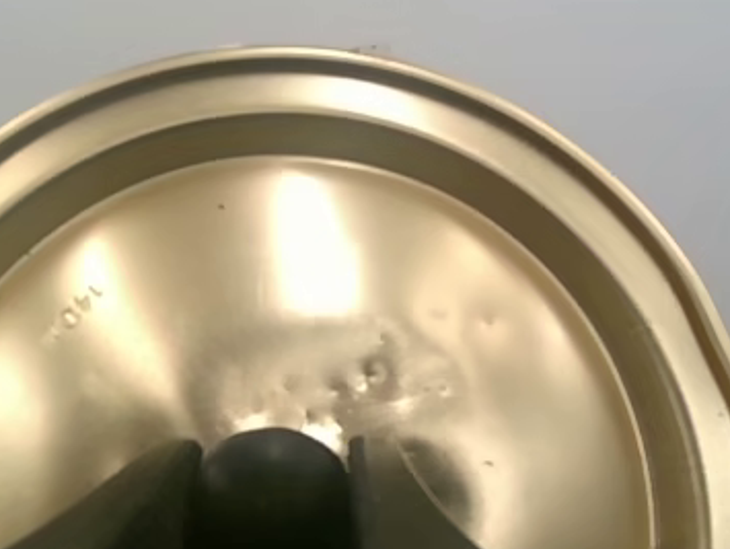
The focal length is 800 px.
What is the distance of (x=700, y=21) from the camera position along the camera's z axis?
387mm

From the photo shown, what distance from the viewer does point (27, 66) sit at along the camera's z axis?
1.180 feet

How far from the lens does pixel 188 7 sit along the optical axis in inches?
14.34

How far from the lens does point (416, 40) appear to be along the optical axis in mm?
374

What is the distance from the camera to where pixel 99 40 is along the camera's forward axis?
0.362 m

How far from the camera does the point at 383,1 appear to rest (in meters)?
0.372

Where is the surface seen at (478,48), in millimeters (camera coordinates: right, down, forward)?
(53, -107, 377)

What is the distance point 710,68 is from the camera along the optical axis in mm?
387

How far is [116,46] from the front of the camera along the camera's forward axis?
36.2cm

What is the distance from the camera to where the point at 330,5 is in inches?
14.56

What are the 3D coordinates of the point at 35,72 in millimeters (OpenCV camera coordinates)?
(-149, -91, 360)
